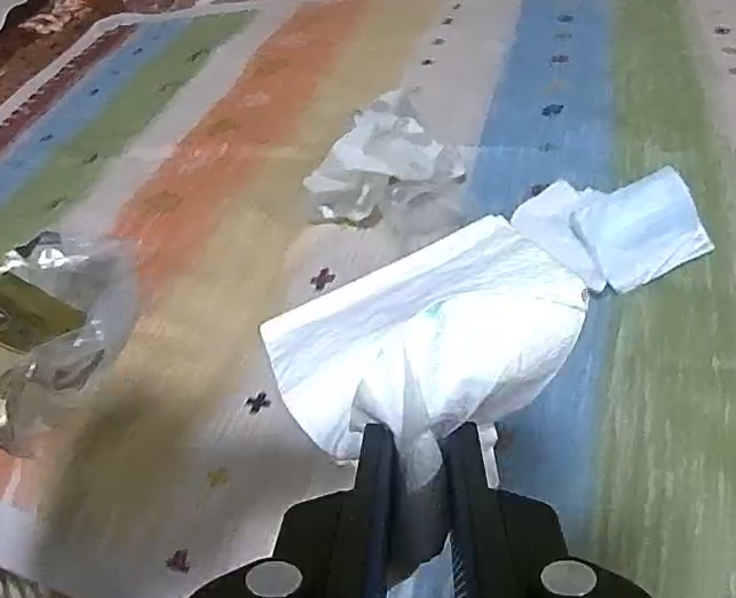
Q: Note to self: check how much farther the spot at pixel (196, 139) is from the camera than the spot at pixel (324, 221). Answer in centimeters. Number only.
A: 15.6
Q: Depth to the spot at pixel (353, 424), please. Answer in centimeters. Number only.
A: 12.9
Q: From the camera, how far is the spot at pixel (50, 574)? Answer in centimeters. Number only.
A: 35.9
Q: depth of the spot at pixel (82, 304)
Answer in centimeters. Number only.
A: 14.2
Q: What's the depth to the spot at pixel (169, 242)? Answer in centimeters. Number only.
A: 57.2
